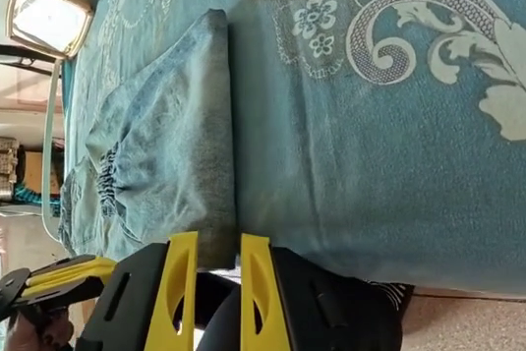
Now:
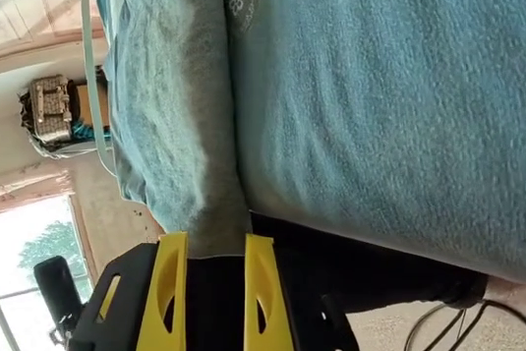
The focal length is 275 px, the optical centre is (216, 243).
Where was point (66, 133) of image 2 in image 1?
[8, 193]
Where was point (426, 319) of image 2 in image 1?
out of view
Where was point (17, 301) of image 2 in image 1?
out of view
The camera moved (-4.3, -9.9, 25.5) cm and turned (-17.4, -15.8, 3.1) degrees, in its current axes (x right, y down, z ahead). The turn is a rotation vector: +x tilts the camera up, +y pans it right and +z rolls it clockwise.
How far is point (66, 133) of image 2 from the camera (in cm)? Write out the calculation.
Same point in image 1: (8, 193)
Lens distortion: too large to triangulate
Estimated depth ≈ 205.7 cm
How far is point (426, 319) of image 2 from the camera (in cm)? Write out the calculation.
Same point in image 1: out of view, so can't triangulate
Estimated depth ≈ 59.7 cm
